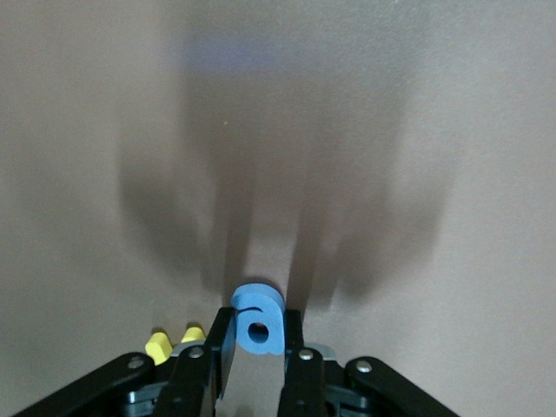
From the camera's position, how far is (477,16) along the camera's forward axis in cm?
11.3

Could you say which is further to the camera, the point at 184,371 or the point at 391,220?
the point at 391,220

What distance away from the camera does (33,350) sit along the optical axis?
189 mm

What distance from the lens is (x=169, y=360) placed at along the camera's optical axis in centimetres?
12.3

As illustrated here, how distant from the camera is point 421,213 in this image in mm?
136

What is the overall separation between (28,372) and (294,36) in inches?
9.07

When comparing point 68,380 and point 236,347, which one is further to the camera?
point 68,380

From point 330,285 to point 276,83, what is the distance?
88 millimetres

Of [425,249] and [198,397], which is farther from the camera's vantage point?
[425,249]

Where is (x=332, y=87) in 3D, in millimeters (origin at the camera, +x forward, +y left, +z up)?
(126, -19, 47)

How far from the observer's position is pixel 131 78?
13.6cm

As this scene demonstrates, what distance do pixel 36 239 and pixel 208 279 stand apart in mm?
90

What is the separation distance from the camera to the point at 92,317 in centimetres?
17.6

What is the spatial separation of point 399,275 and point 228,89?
0.105 m

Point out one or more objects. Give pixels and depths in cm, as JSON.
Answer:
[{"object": "blue e-like letter", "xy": [258, 320], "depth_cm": 15.1}]

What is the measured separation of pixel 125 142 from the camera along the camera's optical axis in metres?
0.144

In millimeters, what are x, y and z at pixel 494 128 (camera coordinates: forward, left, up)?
(123, -79, 31)

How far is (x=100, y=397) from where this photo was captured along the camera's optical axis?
94 mm
